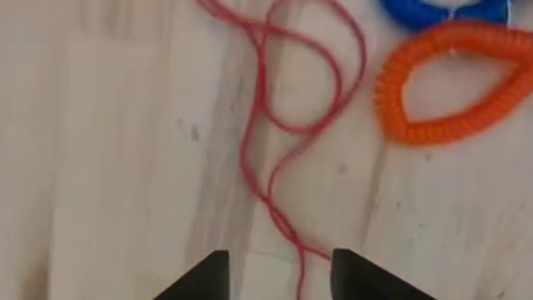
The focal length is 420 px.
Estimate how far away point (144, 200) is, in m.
0.19
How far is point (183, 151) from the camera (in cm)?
17.9
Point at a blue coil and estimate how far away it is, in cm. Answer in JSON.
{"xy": [412, 12], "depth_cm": 14.6}
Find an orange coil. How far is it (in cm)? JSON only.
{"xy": [515, 45], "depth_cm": 13.7}
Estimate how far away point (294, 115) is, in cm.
16.7
